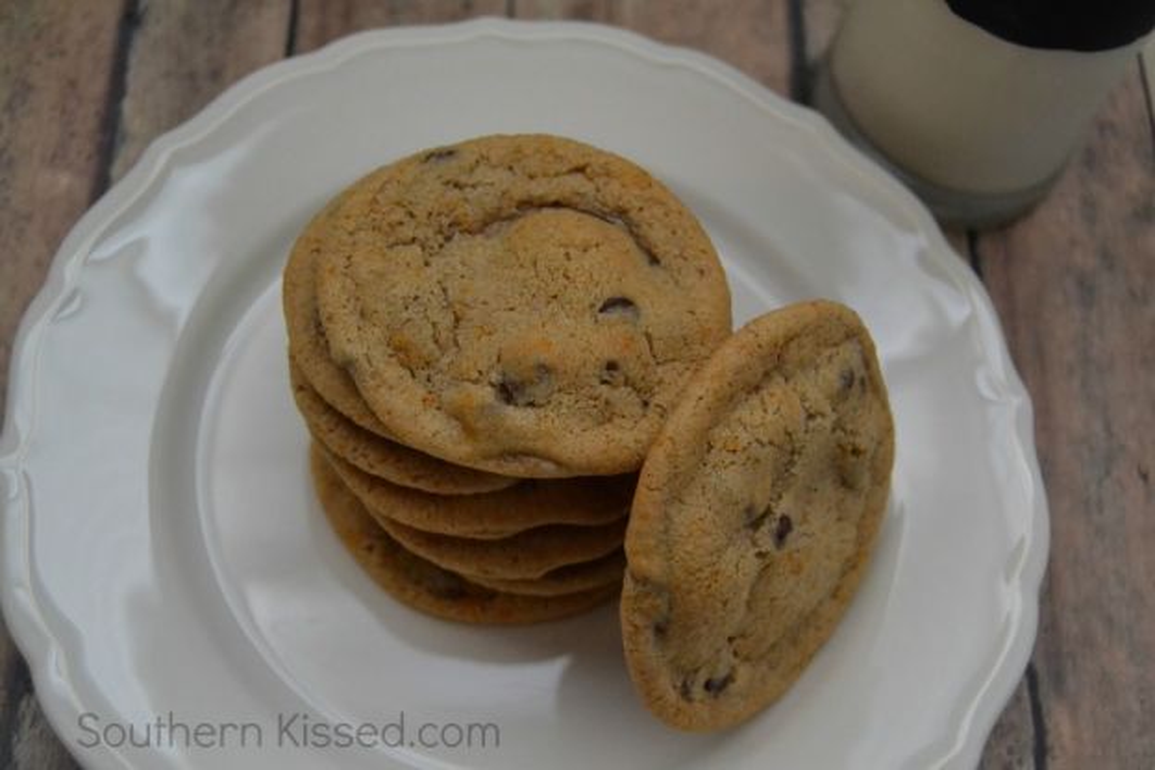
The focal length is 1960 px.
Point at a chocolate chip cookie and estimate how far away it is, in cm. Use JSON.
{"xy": [757, 517], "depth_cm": 38.6}
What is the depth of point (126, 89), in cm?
49.9
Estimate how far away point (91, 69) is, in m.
0.502
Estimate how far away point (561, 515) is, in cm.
38.8
